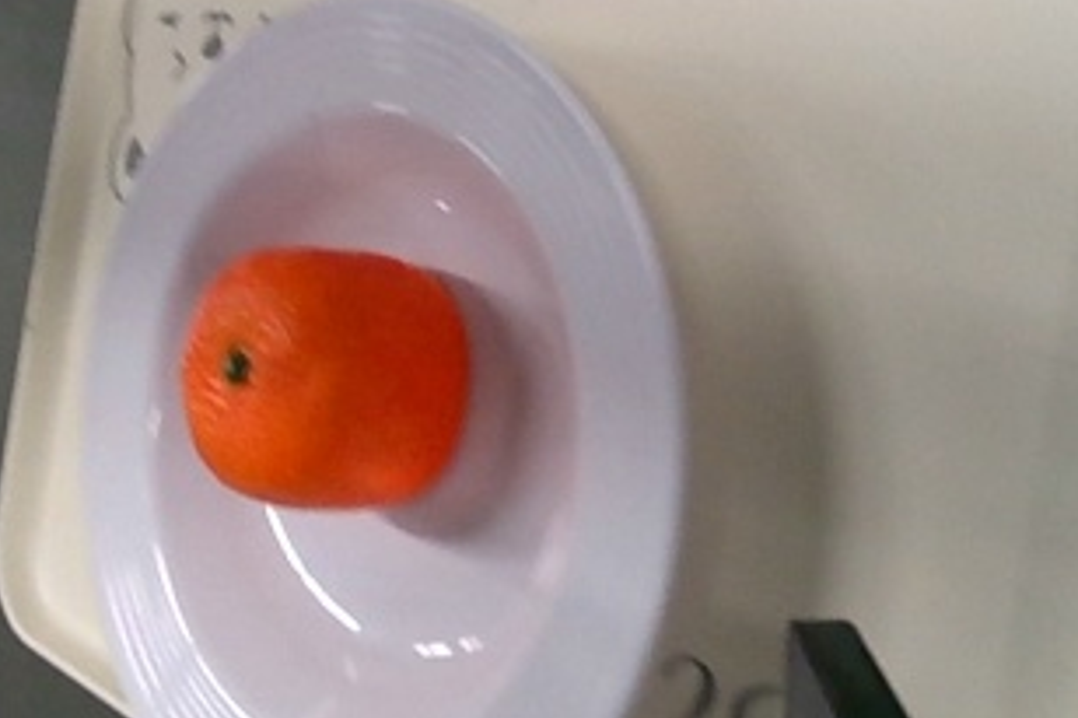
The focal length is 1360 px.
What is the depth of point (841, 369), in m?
0.284
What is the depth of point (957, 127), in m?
0.272
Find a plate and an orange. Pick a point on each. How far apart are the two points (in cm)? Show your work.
Plate: at (376, 695), depth ≈ 36.2 cm
Orange: at (327, 359), depth ≈ 31.5 cm
Offset in the image plane ≈ 9.6 cm
Depth offset = 36.2 - 31.5 = 4.7 cm
Distance = √(offset in the image plane² + depth offset²) = √(9.6² + 4.7²) = 10.7 cm
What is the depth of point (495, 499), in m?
0.346
